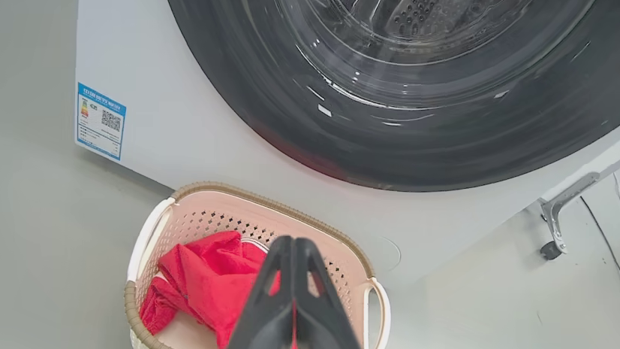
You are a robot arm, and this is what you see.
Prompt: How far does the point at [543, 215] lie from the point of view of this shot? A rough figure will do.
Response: ~111 cm.

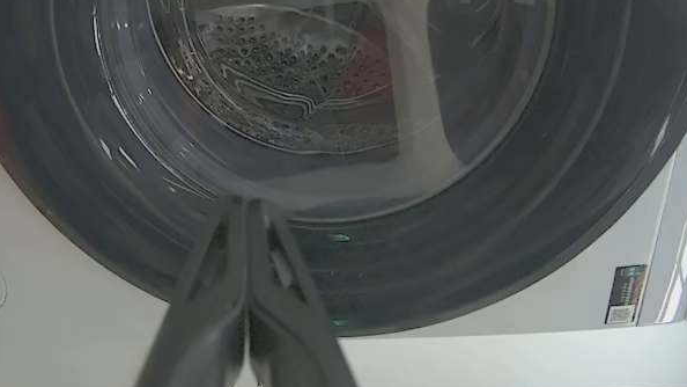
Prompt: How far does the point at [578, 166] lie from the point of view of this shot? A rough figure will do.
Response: ~36 cm.

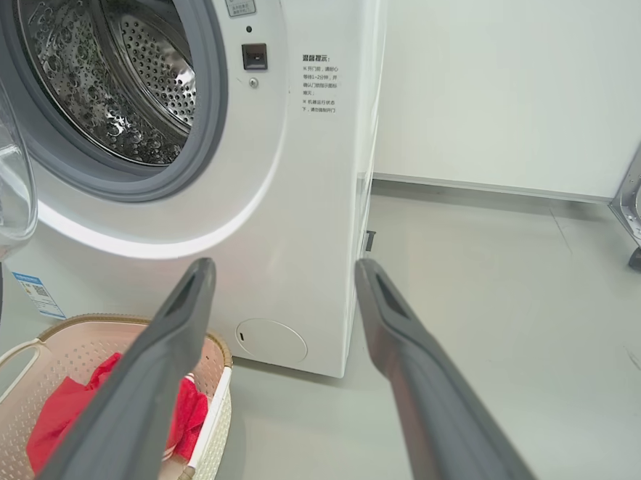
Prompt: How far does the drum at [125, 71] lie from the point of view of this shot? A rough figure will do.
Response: ~65 cm.

